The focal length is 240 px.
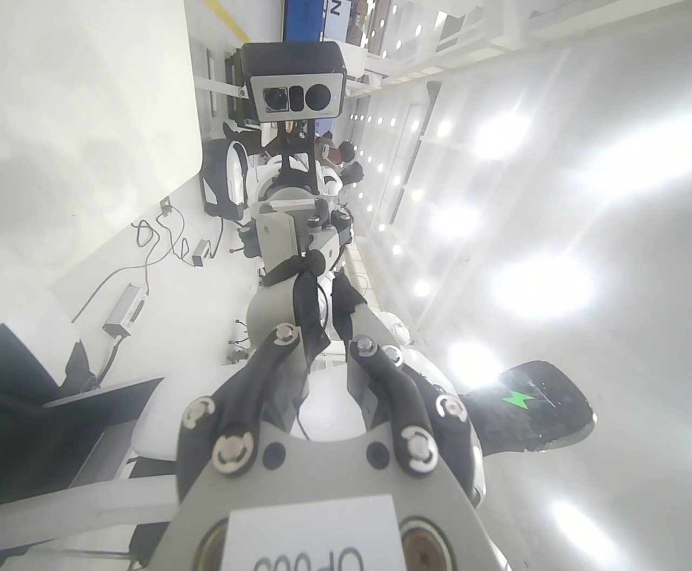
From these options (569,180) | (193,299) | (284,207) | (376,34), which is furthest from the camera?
(376,34)

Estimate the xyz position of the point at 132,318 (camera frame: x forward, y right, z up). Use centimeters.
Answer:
(134.0, -111.6, -19.5)

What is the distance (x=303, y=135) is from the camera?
22.3 centimetres

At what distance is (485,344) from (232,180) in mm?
4707

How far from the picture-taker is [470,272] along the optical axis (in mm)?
4645

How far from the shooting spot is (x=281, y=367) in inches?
3.25

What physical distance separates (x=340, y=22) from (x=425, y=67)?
210.6cm

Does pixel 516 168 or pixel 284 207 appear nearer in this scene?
pixel 284 207

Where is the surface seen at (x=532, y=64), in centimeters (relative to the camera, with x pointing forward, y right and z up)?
(386.0, 321.0, 352.0)

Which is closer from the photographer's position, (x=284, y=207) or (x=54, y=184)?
(x=284, y=207)

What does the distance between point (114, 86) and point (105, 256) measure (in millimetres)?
1240

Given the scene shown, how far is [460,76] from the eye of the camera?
5.053 m

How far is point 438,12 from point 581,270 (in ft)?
20.437

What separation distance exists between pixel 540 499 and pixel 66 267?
580.1 cm

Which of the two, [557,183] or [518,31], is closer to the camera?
[557,183]

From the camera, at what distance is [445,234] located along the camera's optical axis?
519.9 centimetres

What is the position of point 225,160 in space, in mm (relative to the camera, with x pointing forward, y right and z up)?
(2145, -959, 1098)

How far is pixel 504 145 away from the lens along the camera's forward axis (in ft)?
13.680

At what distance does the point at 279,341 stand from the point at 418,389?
0.051 metres

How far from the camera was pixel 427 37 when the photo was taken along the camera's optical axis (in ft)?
18.368

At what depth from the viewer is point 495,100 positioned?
438.1cm

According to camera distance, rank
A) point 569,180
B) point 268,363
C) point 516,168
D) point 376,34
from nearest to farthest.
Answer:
point 268,363 < point 569,180 < point 516,168 < point 376,34

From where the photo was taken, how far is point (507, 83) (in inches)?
165.40
